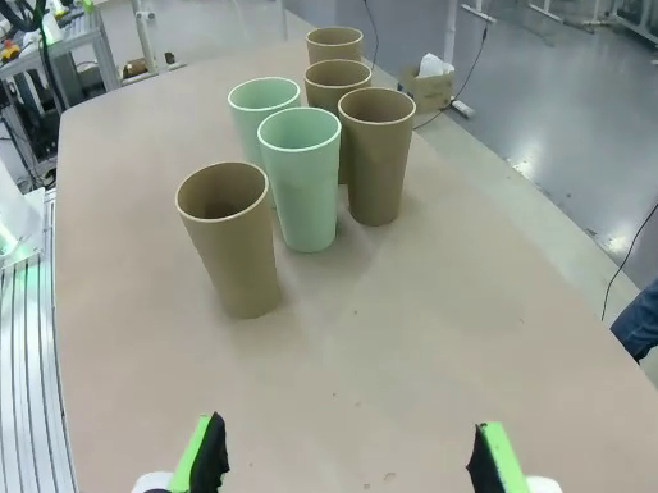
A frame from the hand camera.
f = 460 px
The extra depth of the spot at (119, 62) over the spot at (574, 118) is 93 cm.
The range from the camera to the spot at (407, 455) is 39 cm.
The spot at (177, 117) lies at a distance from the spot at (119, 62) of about 330 cm.
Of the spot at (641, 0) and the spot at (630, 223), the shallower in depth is the spot at (630, 223).
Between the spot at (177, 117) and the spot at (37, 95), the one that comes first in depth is the spot at (177, 117).
